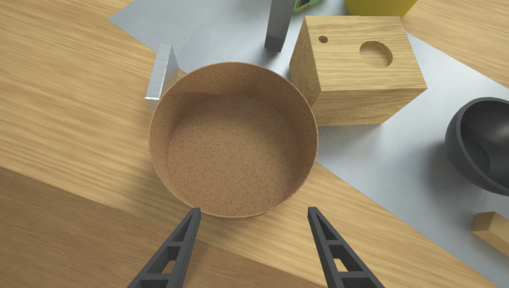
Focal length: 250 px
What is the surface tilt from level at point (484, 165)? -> roughly 0 degrees
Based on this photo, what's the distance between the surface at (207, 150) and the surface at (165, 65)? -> roughly 10 centimeters
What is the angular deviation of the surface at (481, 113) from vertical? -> roughly 27 degrees
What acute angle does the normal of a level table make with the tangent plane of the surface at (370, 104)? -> roughly 0 degrees
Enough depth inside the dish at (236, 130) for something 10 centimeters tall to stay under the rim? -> no
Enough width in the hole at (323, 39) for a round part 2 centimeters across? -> no
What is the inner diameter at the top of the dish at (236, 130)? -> roughly 15 centimeters
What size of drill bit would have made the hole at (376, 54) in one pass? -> roughly 3 centimeters
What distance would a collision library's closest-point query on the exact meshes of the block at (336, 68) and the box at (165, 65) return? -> roughly 14 centimeters
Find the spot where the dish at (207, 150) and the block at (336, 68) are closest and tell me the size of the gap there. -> roughly 1 centimeter
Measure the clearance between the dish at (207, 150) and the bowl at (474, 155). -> roughly 15 centimeters
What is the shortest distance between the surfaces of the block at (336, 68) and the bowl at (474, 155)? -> roughly 5 centimeters
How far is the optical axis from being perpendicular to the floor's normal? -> roughly 68 degrees
